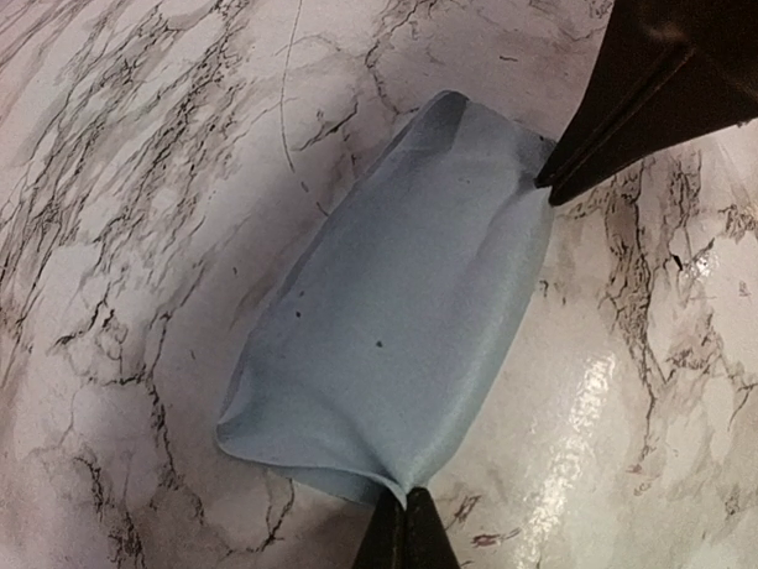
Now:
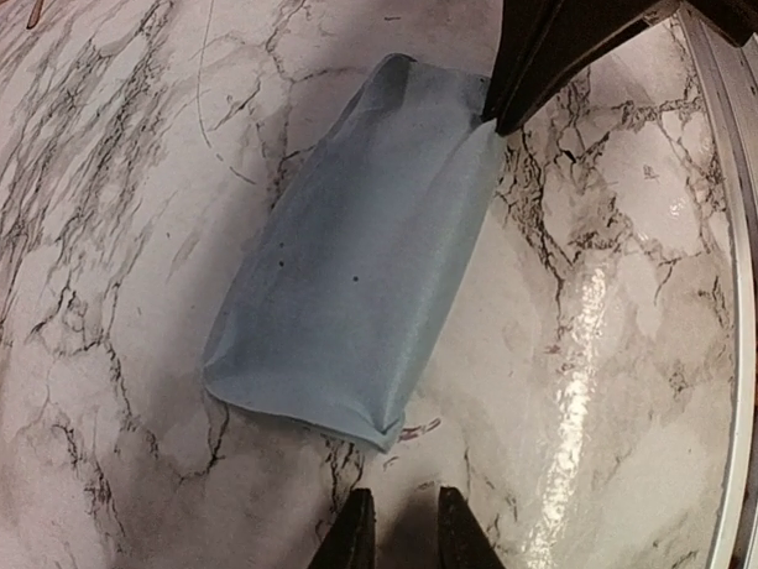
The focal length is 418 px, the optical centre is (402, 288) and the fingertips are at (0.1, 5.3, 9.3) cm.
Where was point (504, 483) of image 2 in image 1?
out of view
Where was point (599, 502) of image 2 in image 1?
out of view
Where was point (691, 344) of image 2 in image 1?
[750, 470]
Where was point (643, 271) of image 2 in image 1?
[724, 395]
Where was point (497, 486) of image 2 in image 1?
out of view
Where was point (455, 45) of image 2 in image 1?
[572, 105]
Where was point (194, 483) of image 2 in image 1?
[244, 557]
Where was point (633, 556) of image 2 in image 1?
out of view
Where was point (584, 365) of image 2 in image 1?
[658, 486]
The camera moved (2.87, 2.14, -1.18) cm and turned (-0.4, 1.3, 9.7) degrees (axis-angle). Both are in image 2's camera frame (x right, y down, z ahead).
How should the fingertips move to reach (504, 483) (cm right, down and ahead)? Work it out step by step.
In image 1: out of view, so can't triangulate
Depth by eye ≈ 10.0 cm
Right of the camera ≈ 2.7 cm
Down from the camera ≈ 5.1 cm
Offset = (right, down, depth) − fingertips = (2.7, 5.1, 10.0) − (0.1, 5.3, 9.3) = (2.6, -0.2, 0.7) cm
Between the fingers? maybe
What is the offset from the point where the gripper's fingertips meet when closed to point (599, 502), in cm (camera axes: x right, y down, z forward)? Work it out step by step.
In image 1: out of view, so can't triangulate
Depth by eye ≈ 9.6 cm
Right of the camera ≈ 5.4 cm
Down from the camera ≈ 5.9 cm
Offset = (right, down, depth) − fingertips = (5.4, 5.9, 9.6) − (0.1, 5.3, 9.3) = (5.3, 0.6, 0.3) cm
Between the fingers? no
